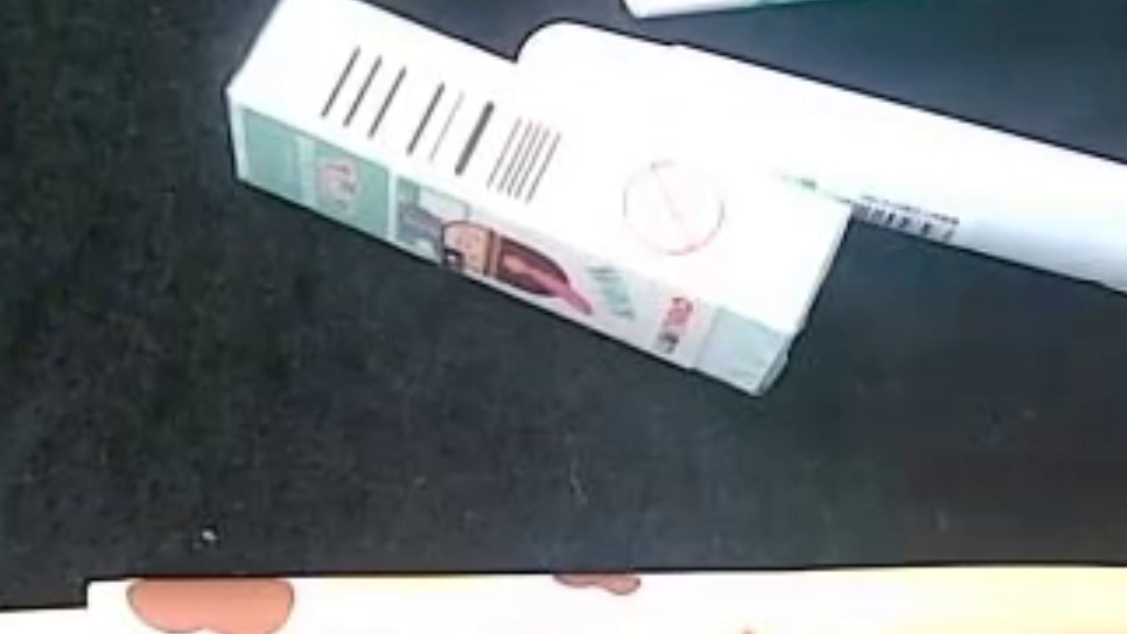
approx. length of the boxy eraser	6.3 centimetres
camera depth of the white pen at (1037, 197)	16.9 centimetres
the boxy eraser physical width	2.1 centimetres
the cream pen at (792, 621) camera depth	15.5 centimetres
